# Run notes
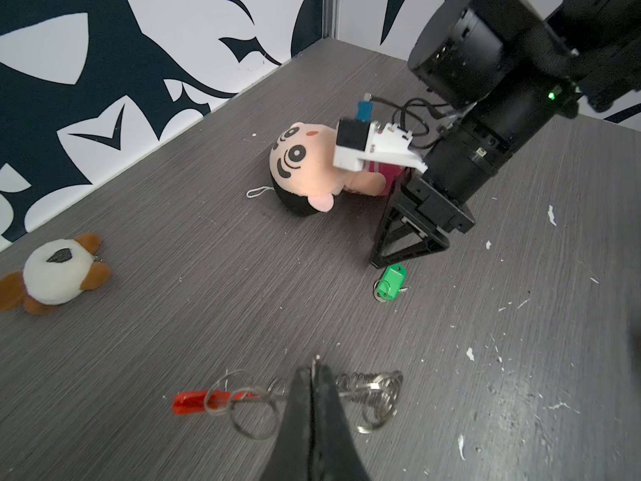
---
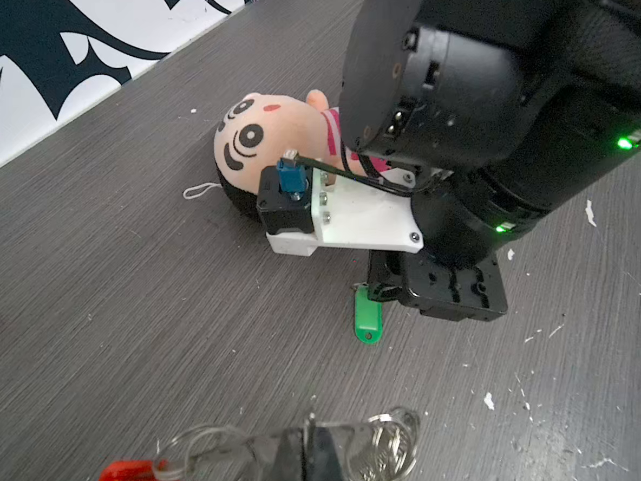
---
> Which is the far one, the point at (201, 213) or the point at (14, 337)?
The point at (201, 213), it's more distant.
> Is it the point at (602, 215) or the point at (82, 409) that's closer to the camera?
Closer: the point at (82, 409)
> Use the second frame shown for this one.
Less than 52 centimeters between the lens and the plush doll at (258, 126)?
Yes
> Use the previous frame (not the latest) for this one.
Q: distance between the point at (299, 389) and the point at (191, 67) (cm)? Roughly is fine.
About 55 centimeters apart.
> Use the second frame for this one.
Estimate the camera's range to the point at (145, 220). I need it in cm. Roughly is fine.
Approximately 35 centimeters.
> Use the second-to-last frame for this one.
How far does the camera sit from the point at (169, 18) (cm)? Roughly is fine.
Close to 40 centimeters.
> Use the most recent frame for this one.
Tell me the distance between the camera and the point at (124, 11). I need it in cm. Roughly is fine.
Roughly 47 centimeters from the viewpoint.
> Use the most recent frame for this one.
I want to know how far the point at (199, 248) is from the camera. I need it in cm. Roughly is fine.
Somewhere near 34 centimeters.
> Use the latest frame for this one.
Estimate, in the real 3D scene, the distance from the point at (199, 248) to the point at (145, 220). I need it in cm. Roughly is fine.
They're about 7 centimeters apart.
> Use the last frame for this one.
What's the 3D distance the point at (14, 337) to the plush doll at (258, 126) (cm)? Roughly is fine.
Roughly 26 centimeters.
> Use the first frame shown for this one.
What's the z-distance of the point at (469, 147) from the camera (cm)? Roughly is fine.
Estimated at 23 centimeters.
